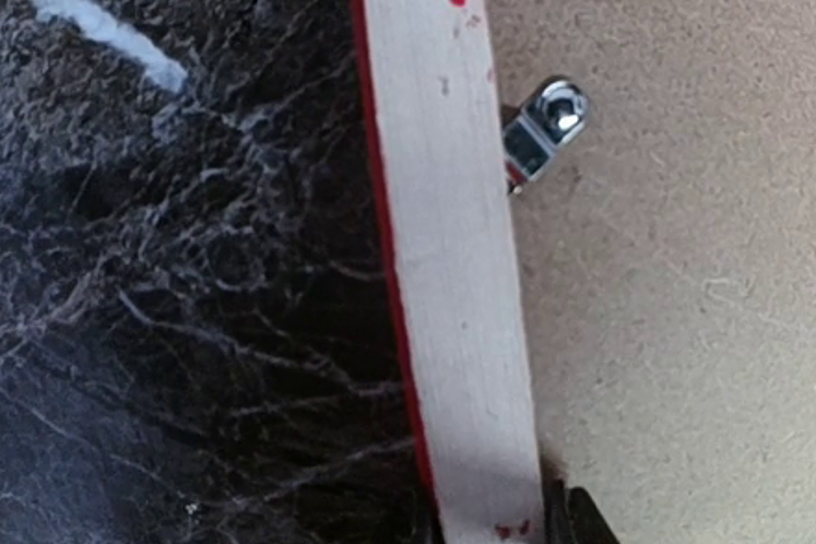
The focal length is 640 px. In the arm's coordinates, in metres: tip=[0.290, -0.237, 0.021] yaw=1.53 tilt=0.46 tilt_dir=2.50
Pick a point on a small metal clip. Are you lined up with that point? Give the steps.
Small metal clip: at (554, 113)
Going straight down, the gripper lands at: (492, 516)
Error right in the picture ~ 0.010 m
Error up in the picture ~ 0.063 m
Picture right, in the arm's axes = (cos(yaw), sin(yaw)) = (cos(1.53), sin(1.53)) = (0.041, 0.999)
Picture up, in the arm's axes = (-sin(yaw), cos(yaw)) = (-0.999, 0.041)
Move = error right * picture right + error up * picture up = 0.010 * (0.041, 0.999) + 0.063 * (-0.999, 0.041) = (-0.063, 0.013) m
Goal = tip + move = (0.290, -0.237) + (-0.063, 0.013) = (0.227, -0.224) m
Length of the move = sqrt((-0.063)**2 + 0.013**2) = 0.064 m
Lined up (within 0.02 m)? 0.064 >= 0.02, so no
